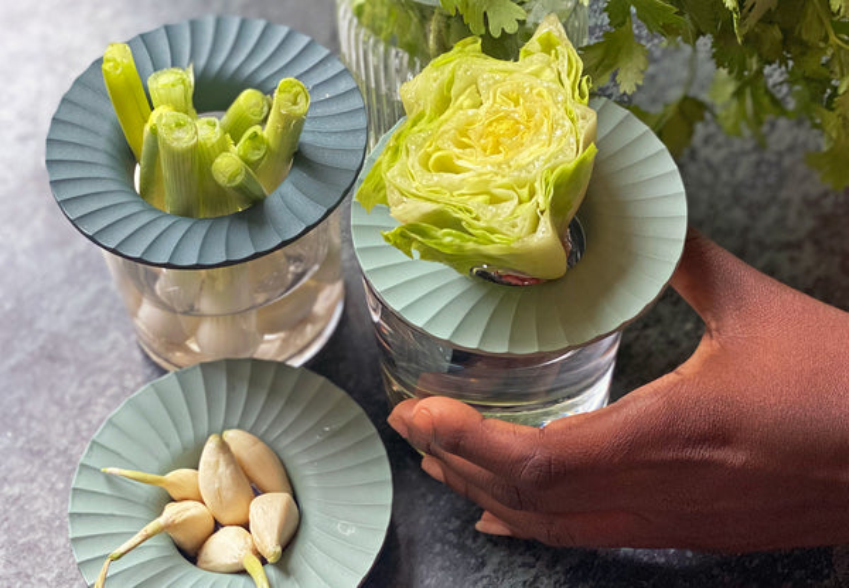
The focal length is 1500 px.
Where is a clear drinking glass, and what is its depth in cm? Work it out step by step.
Pixel: (491, 373)
Endpoints: (381, 353), (607, 393)
Size in the image = √((607 − 381)² + (393 − 353)²) = 230 px
Real size ≈ 8.1 cm
Depth = focal length × real size / size in the image = 1500 × 8.1 / 230 = 52.8 cm
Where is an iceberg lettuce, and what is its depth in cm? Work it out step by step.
Pixel: (490, 157)
Endpoints: (430, 259), (563, 33)
Size in the image = √((563 − 430)² + (259 − 33)²) = 262 px
Real size ≈ 8.2 cm
Depth = focal length × real size / size in the image = 1500 × 8.2 / 262 = 46.9 cm
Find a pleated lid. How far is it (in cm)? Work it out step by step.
Pixel: (566, 302)
Endpoints: (396, 313), (685, 208)
Size in the image = √((685 − 396)² + (313 − 208)²) = 307 px
Real size ≈ 10.0 cm
Depth = focal length × real size / size in the image = 1500 × 10.0 / 307 = 48.9 cm
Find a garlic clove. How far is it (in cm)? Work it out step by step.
Pixel: (224, 483)
Endpoints: (210, 435), (237, 523)
Size in the image = √((237 − 210)² + (523 − 435)²) = 92 px
Real size ≈ 3.2 cm
Depth = focal length × real size / size in the image = 1500 × 3.2 / 92 = 52.2 cm
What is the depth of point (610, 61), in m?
0.532
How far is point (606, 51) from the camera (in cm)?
53.1
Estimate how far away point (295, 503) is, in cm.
52.6
